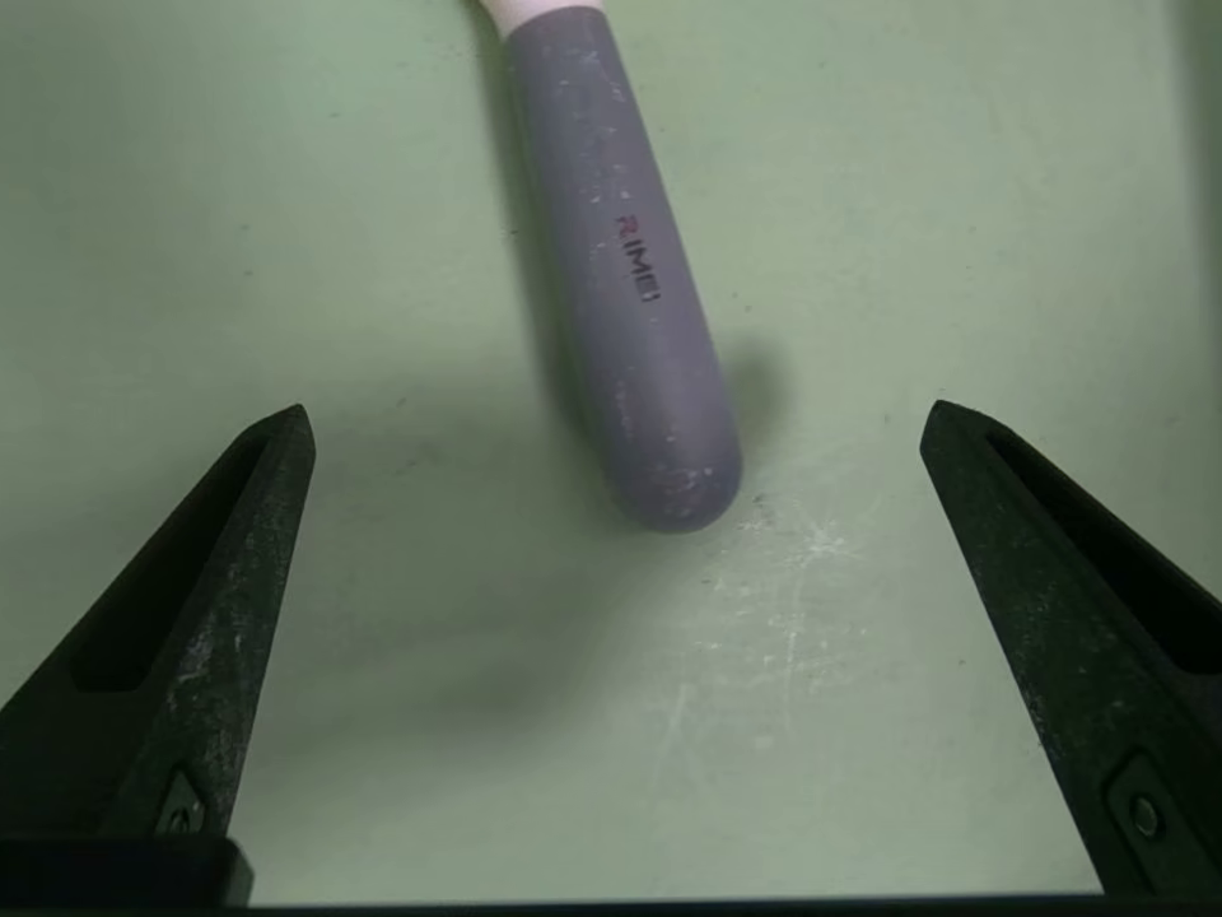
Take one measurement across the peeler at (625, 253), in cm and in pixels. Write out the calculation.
Physical size ≈ 2.1 cm
Edge pixels: (552, 276), (680, 237)
Size in pixels = √((680 − 552)² + (276 − 237)²) = 134 px
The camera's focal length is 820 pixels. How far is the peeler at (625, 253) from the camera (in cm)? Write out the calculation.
Depth = focal length × physical size / size in pixels = 820 × 2.1 / 134 = 12.9 cm
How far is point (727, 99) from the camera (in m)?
0.146
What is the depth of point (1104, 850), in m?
0.082
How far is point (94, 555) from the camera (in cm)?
13.9
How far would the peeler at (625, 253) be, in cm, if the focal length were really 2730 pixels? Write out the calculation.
Depth = focal length × physical size / size in pixels = 2730 × 2.1 / 134 = 42.8 cm
